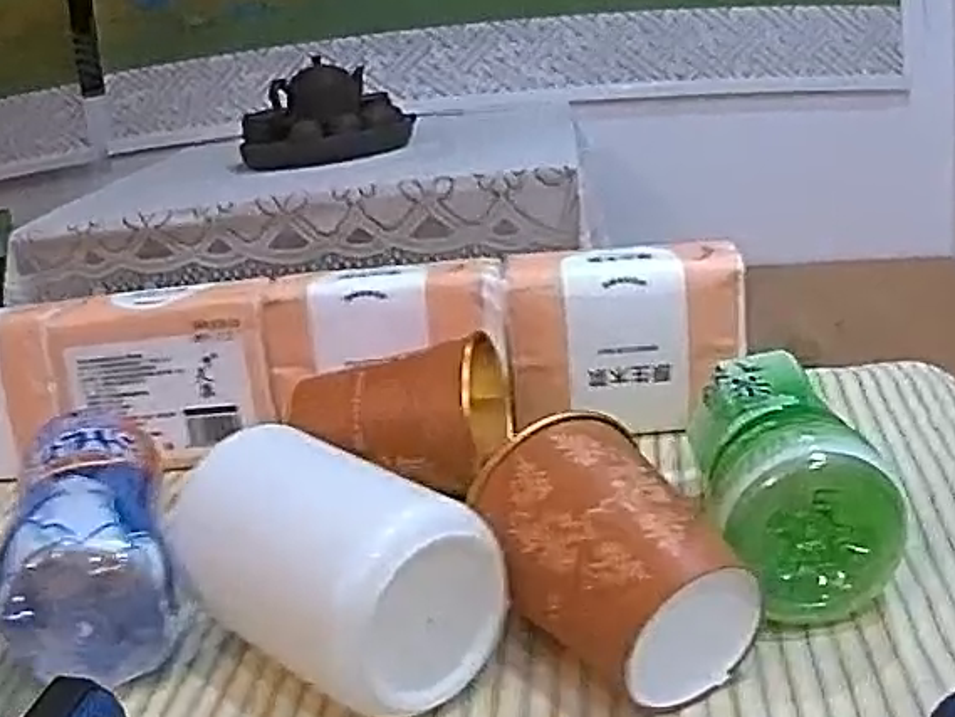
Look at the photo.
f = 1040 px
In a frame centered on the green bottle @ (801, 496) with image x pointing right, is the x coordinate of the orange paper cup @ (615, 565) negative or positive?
negative
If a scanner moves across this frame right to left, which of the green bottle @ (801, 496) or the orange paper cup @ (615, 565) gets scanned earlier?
the green bottle
